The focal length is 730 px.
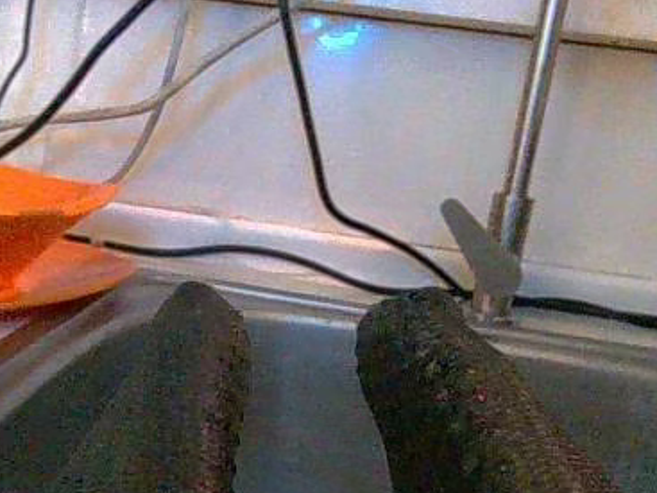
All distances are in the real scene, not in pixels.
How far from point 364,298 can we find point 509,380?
428 millimetres

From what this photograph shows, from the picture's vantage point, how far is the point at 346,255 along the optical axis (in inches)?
20.67

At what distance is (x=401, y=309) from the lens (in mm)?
97

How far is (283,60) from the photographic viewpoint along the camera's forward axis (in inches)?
20.26

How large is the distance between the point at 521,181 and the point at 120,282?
262mm

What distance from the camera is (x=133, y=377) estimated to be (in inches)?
2.95

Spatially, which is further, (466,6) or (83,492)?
(466,6)

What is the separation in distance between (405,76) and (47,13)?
268mm

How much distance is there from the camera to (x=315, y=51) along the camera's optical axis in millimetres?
517

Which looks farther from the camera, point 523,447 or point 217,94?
point 217,94

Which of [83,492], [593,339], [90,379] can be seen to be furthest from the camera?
[593,339]

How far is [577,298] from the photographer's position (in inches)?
21.14

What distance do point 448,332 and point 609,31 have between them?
1.510 ft

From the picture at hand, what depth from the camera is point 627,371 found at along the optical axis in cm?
45.6

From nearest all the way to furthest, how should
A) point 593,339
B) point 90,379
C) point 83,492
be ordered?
point 83,492
point 90,379
point 593,339

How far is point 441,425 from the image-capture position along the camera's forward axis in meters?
0.077

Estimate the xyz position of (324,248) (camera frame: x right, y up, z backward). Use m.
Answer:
(-0.004, -0.001, -0.528)

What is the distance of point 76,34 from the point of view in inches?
20.39

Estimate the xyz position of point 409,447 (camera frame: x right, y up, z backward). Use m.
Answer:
(0.009, -0.024, -0.085)

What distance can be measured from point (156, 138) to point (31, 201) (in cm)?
11.8

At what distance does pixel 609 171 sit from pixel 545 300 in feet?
0.333

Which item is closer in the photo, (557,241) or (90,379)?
(90,379)

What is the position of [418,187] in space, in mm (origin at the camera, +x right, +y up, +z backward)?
(64, 43, -531)
